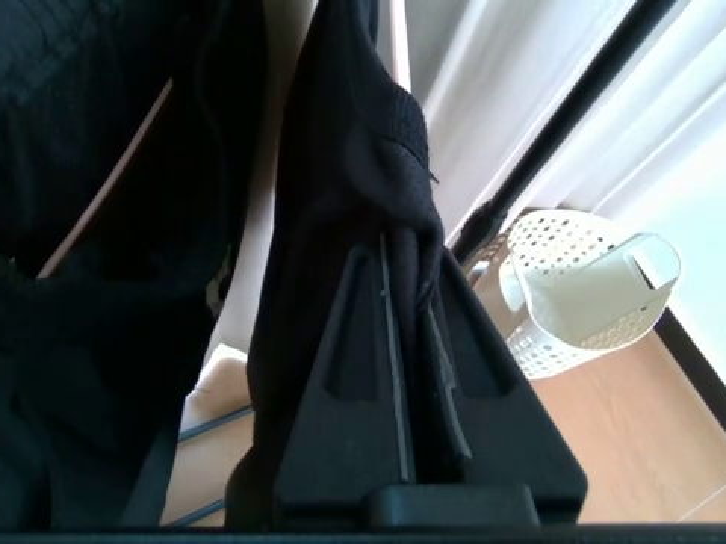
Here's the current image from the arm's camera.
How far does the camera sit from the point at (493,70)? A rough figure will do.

Roughly 27 inches.

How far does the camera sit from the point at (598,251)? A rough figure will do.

Roughly 52 inches.

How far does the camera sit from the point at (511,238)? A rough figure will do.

Roughly 50 inches.

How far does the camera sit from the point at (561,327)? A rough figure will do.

Roughly 54 inches.

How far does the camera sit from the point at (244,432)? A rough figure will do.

Roughly 45 inches.

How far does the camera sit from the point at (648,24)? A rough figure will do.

Roughly 12 inches.

